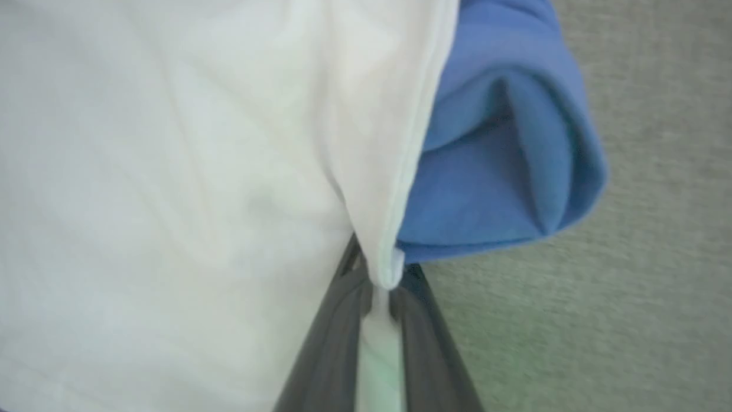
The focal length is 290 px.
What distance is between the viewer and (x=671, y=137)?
0.266 ft

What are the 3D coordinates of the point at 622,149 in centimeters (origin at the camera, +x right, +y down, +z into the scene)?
(7.8, -1.7, 8.5)

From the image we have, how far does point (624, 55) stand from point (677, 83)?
1.7cm

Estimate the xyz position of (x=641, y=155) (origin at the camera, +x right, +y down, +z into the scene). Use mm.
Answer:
(83, -15, 83)

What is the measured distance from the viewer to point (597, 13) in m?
0.084

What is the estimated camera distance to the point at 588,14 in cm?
8.5

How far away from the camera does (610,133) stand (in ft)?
0.280

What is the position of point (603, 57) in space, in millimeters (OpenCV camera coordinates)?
(73, -45, 85)

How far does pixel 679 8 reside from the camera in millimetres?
78

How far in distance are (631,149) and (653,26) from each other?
0.121 feet

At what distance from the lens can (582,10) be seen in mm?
85

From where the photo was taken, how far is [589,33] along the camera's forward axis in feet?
0.280

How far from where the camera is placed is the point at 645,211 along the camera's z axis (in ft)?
0.270

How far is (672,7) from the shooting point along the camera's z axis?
0.079 meters
